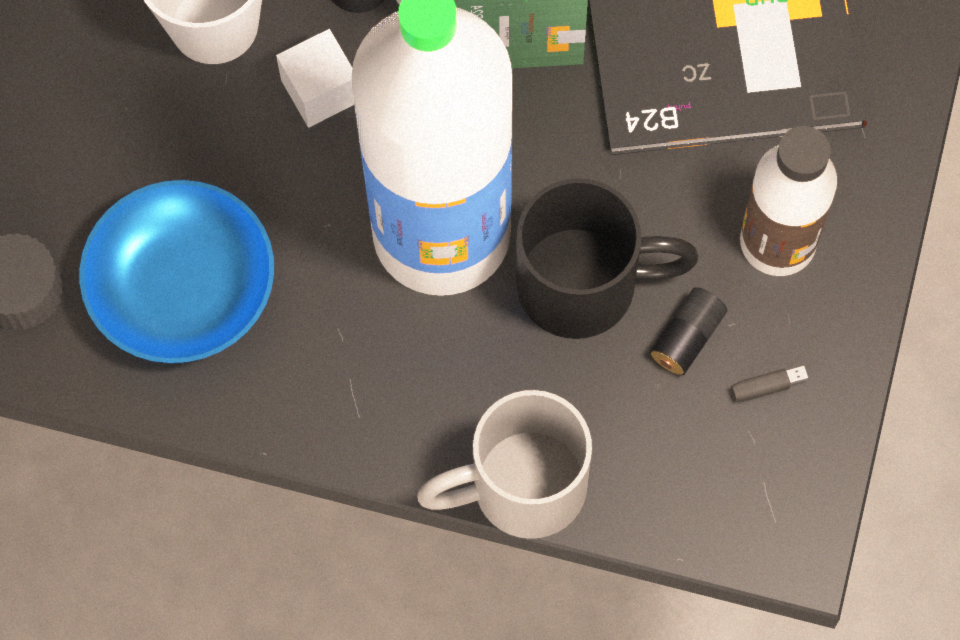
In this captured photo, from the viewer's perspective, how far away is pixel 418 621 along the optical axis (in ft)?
7.351

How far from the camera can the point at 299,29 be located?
1.635m

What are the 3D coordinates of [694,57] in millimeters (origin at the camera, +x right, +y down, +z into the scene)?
(139, -170, 1613)

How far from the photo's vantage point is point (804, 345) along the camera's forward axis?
156.0 cm

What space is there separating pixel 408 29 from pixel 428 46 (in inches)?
0.58

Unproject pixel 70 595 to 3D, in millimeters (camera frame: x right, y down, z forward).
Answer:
(-369, 248, 2251)

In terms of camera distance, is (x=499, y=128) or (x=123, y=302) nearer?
(x=499, y=128)

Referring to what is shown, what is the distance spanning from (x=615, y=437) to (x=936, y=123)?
298 millimetres

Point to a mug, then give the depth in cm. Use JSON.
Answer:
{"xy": [586, 254], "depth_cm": 157.7}

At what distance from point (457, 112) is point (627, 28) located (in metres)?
0.310

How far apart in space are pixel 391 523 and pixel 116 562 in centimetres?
25.1

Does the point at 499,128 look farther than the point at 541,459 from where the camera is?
No

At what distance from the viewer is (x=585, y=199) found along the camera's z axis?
5.031 feet

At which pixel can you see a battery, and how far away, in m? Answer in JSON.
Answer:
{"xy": [688, 331], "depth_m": 1.537}

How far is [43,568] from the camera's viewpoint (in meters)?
2.260

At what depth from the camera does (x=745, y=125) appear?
1597 mm

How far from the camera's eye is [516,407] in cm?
148.5

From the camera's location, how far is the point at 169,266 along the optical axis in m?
1.577
